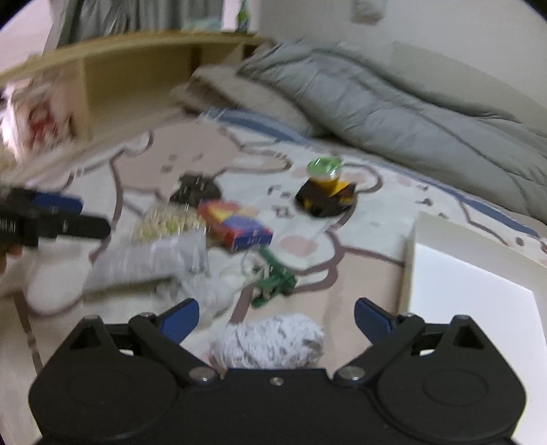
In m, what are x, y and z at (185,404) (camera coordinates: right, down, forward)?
(-0.020, 0.036, 0.043)

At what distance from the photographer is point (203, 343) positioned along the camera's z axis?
0.20m

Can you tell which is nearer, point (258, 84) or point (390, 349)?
point (390, 349)

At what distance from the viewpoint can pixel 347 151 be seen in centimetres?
65.7

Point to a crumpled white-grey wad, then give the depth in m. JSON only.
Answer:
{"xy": [269, 338], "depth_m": 0.173}

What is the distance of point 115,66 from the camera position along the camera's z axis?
2.067ft

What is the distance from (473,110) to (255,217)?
0.97 meters

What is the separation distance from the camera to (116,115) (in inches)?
28.97

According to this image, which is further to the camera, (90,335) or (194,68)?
(194,68)

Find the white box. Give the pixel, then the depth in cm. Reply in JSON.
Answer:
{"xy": [479, 294], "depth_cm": 25.7}

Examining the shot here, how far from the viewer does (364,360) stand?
61 millimetres

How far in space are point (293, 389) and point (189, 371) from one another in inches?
1.03

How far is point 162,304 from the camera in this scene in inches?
8.84

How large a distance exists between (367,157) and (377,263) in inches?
17.25

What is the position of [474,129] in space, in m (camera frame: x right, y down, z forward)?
(0.586, -0.323, 0.545)

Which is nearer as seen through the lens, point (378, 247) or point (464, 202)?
point (378, 247)

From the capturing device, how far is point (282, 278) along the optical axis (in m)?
0.25

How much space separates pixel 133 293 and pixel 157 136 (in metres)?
0.44

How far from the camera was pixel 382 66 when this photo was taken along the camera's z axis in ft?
2.41
